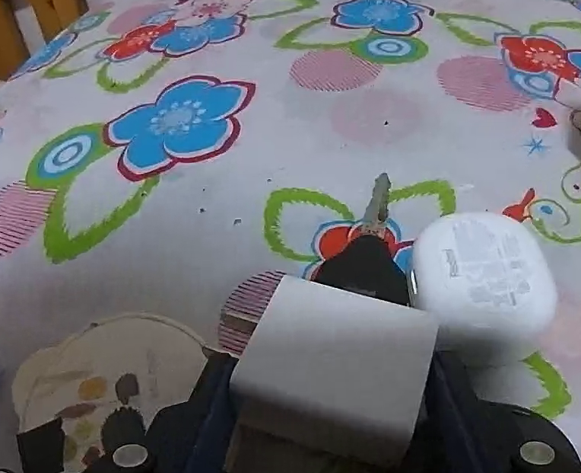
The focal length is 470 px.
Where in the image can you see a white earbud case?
[484, 288]

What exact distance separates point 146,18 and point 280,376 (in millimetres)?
378

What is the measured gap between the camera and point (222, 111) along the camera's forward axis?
9.55 inches

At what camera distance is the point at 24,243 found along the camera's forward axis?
19.5 centimetres

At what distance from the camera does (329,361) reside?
109 millimetres

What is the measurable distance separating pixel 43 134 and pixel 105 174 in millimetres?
82

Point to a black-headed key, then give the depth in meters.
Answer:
[373, 219], 0.175 meters

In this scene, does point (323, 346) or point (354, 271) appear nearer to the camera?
point (323, 346)

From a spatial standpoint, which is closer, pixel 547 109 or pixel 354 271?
pixel 354 271

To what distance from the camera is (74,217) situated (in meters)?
0.201

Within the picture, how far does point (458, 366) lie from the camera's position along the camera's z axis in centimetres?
10.4

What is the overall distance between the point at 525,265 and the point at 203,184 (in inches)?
5.36

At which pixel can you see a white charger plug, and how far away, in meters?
(343, 356), 0.110 meters

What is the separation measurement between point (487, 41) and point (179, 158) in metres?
0.211

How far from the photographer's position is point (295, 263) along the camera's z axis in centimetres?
16.6

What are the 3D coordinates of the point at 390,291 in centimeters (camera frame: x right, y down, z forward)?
(3.1, 1.7, 14.4)

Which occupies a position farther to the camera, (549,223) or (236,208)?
(236,208)

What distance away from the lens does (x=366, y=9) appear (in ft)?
1.070

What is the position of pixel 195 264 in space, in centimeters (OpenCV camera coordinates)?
(-3.5, 1.0, 17.2)

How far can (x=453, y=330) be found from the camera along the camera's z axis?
122 millimetres
